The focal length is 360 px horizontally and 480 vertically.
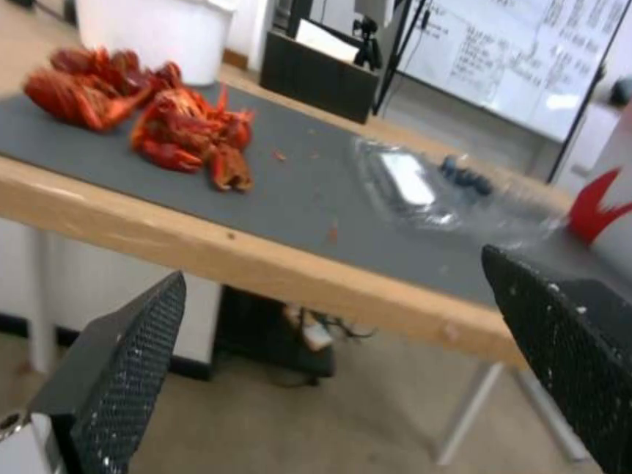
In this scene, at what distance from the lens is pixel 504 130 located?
296.5 centimetres

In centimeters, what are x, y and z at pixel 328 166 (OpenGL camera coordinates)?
(1.6, 7.0, -47.3)

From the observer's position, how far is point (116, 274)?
1.025 metres

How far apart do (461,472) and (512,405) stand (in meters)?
0.524

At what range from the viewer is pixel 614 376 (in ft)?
0.236

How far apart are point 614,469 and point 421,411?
146.1cm

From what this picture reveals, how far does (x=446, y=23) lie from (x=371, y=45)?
103.3 cm

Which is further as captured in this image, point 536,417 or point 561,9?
point 561,9

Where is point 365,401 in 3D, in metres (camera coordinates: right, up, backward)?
(0.185, -0.463, -1.343)

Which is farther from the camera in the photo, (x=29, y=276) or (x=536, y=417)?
(x=536, y=417)

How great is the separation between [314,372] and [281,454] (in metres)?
0.267

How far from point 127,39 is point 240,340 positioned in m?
0.926

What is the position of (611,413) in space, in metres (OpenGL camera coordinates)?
(0.059, -0.027, -0.073)

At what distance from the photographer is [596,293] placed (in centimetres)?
8.8

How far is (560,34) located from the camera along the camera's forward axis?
101.39 inches

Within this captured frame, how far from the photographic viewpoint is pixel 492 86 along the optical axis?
8.849 feet

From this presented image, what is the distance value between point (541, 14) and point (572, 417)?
312.4 cm

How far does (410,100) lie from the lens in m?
2.876

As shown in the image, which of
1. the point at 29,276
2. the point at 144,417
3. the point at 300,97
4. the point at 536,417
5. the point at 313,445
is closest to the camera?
the point at 144,417

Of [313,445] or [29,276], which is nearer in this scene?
[29,276]

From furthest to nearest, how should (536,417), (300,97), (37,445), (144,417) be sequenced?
(536,417) → (300,97) → (144,417) → (37,445)

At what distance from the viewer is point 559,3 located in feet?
8.262

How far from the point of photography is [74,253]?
98.9 centimetres
